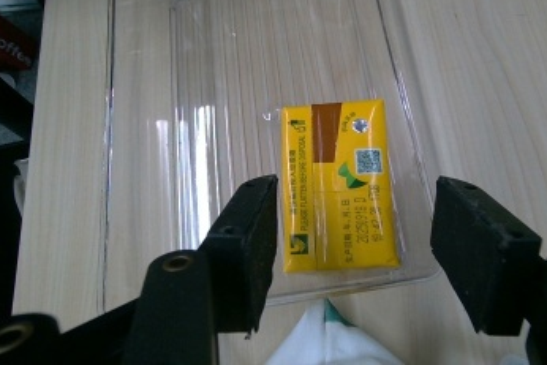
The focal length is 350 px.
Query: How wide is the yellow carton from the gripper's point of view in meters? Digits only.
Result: 0.038
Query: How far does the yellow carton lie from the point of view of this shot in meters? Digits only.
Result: 0.122
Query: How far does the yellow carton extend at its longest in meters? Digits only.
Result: 0.060
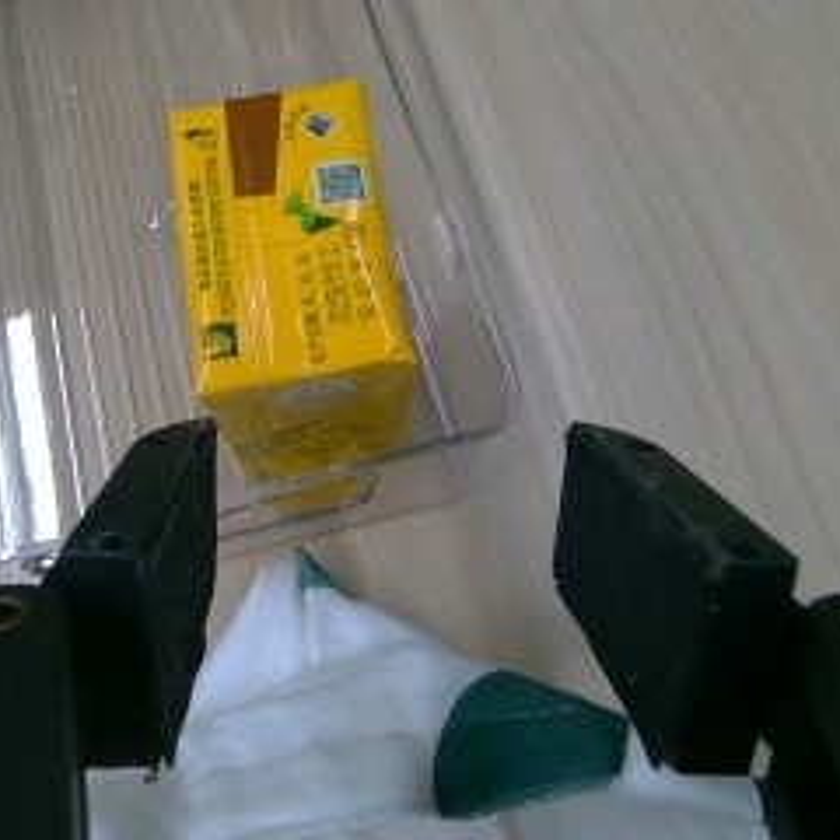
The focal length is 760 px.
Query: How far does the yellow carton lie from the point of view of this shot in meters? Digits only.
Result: 0.135
